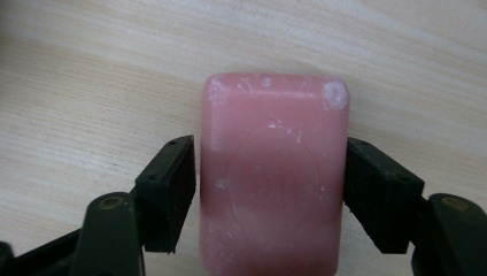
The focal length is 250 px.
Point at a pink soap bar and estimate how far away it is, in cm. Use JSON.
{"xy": [276, 115], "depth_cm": 7.6}
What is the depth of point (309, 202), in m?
0.079
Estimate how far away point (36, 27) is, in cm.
11.5
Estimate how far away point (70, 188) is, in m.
0.119
